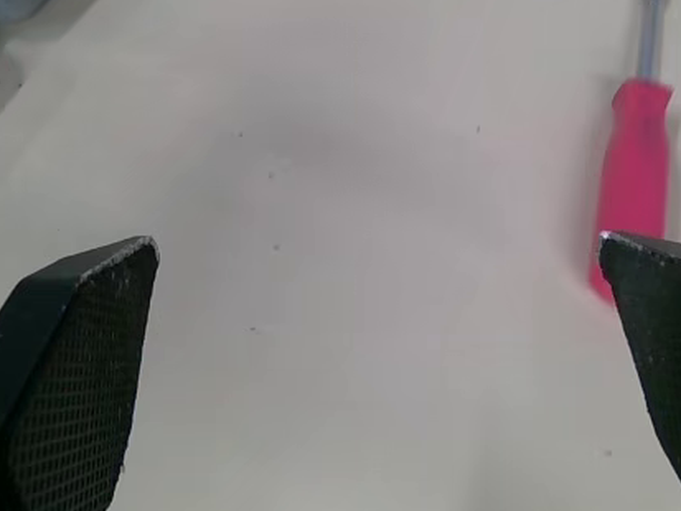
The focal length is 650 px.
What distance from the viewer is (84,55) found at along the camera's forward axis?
0.812ft

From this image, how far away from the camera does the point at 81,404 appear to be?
0.07m

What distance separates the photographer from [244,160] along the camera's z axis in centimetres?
23.1

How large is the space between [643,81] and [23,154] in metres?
0.24

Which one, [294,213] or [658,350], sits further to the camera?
[294,213]

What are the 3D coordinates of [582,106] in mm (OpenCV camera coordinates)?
(93, -57, 242)

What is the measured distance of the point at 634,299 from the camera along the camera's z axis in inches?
3.73

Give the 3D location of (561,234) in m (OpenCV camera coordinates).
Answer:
(0.076, -0.007, 0.221)

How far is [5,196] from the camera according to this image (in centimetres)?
22.4

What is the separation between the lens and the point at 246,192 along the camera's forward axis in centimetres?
22.6

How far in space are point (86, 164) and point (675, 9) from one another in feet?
0.81

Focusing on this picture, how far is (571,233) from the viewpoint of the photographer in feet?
0.73

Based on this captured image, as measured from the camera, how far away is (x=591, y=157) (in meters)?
0.23

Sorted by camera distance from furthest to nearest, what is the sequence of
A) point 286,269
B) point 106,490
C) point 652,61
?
point 652,61, point 286,269, point 106,490

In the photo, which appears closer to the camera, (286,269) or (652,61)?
(286,269)

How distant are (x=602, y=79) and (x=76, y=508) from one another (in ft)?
0.79

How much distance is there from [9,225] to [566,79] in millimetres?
215

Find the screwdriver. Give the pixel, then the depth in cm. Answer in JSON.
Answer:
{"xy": [635, 175], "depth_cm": 21.4}
